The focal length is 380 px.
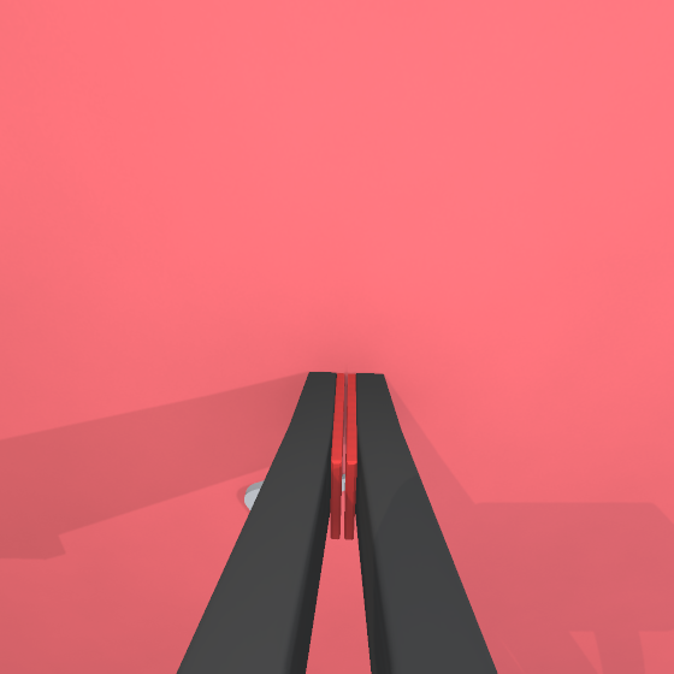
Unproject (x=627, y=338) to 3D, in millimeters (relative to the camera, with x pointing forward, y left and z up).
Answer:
(100, -77, 0)

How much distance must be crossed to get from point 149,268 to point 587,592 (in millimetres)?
197

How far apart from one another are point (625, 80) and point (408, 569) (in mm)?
98

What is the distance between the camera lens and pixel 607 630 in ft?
0.53

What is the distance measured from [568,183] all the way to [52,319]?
130 millimetres

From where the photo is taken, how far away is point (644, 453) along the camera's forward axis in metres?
0.12

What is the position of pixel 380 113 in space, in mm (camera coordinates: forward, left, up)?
(77, -9, 46)

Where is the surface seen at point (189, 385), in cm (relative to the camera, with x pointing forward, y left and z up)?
(10.8, 4.2, -1.4)

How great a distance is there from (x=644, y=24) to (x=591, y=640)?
0.728 feet

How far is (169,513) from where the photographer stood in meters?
0.13

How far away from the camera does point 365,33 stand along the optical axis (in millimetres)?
71

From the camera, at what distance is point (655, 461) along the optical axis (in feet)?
0.39

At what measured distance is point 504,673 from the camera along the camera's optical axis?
0.591 feet

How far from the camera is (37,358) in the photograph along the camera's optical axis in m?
0.10

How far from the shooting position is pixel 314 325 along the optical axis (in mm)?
99

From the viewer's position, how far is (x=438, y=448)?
0.12 meters
